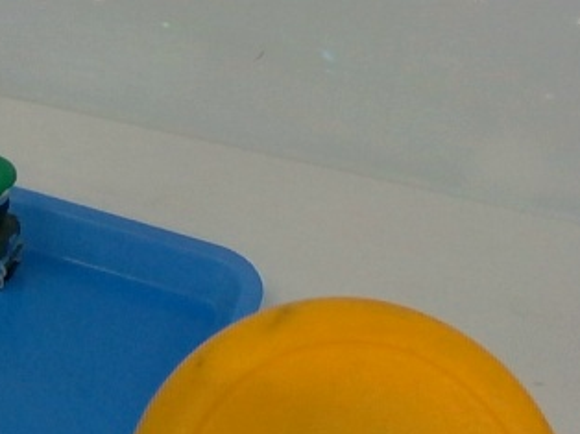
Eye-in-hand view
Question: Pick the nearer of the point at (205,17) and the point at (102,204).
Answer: The point at (102,204) is closer.

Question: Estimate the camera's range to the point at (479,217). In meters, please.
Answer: About 0.618 metres from the camera.

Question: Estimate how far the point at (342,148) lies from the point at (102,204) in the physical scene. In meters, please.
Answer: approx 0.221 metres

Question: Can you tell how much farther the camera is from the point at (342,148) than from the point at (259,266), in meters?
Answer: 0.141 metres behind.

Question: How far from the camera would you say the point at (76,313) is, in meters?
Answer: Somewhere near 0.425 metres.

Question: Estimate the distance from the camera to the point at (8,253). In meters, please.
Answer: Close to 0.415 metres.

